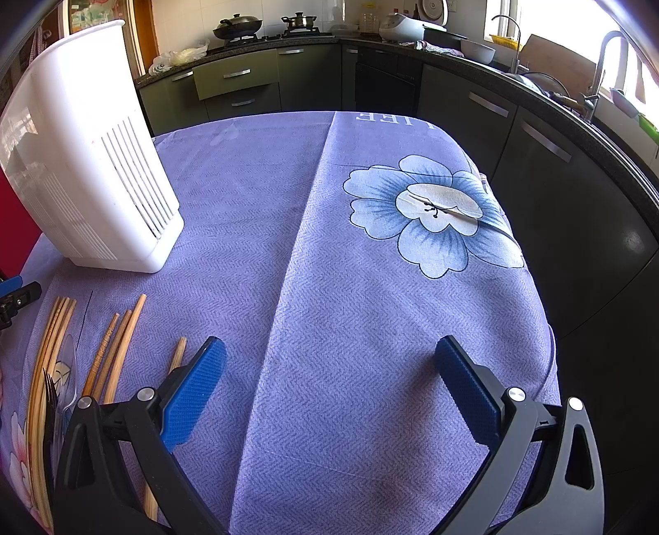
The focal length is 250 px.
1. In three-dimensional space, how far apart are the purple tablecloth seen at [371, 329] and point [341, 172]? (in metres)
0.135 m.
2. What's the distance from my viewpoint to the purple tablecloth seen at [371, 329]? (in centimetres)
11.9 cm.
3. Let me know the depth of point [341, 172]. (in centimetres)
19.8 cm.
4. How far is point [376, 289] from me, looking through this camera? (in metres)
0.133 m.
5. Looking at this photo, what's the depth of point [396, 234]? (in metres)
0.155 m.
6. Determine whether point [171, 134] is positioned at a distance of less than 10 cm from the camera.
No.
